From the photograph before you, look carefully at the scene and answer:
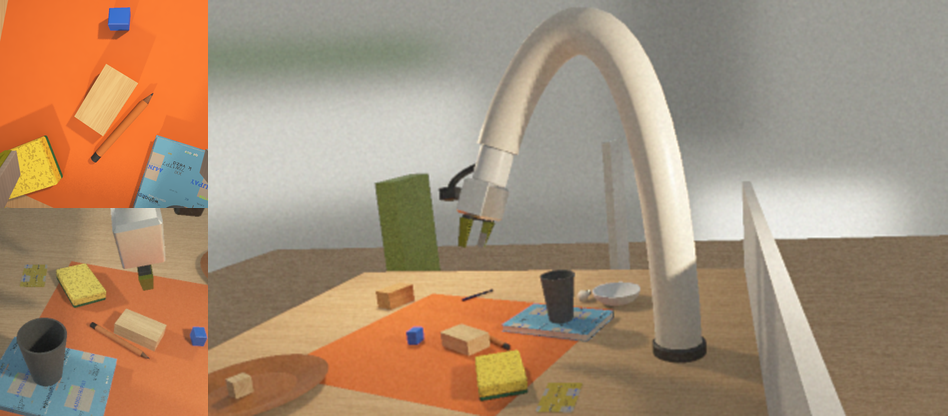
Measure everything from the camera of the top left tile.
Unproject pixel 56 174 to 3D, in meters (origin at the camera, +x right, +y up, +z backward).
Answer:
(-0.072, -0.106, -0.271)

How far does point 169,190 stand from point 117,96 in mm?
142

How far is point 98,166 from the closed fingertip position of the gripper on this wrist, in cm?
20.2

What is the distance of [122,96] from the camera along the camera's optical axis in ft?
0.78

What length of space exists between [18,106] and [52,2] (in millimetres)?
172

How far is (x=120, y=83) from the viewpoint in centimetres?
23.6

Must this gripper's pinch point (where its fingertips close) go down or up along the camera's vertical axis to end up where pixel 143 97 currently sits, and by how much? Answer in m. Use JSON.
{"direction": "up", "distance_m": 0.036}

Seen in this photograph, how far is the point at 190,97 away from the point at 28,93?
24.0 cm

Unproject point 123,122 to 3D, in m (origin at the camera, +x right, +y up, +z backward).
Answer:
(0.027, -0.026, -0.255)

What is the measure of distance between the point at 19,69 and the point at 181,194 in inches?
11.75

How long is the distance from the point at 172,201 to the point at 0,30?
14.35 inches

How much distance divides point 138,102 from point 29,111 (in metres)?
0.17

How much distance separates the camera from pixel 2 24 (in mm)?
289

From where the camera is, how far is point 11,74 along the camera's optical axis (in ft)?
0.96

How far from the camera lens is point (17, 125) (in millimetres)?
296

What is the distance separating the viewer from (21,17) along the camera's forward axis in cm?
28.2

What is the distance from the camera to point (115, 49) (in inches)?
10.26

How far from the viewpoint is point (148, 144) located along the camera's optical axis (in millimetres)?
262

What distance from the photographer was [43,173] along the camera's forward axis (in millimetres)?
266

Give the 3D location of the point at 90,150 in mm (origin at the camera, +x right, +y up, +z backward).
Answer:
(-20, -70, -277)
